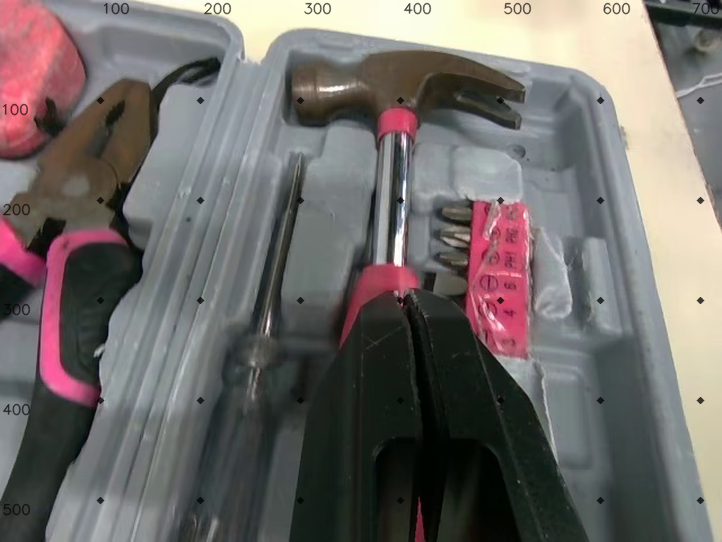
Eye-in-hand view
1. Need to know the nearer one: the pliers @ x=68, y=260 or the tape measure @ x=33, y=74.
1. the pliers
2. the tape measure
1.
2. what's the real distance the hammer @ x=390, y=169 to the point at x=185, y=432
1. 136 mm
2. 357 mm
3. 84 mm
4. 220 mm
3.
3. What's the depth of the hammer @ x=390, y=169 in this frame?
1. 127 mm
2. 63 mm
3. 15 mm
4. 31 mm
1.
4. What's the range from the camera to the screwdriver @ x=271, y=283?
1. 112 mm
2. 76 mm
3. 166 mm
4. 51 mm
1.
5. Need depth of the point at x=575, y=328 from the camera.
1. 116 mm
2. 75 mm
1.
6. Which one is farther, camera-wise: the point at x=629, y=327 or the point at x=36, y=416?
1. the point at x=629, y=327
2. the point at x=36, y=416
1.
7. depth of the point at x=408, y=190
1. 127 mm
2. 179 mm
1.
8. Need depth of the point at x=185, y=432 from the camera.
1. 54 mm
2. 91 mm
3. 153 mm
2.
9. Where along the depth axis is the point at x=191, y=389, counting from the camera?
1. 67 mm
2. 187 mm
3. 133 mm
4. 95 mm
4.
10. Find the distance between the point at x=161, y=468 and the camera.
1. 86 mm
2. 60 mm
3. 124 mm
1.
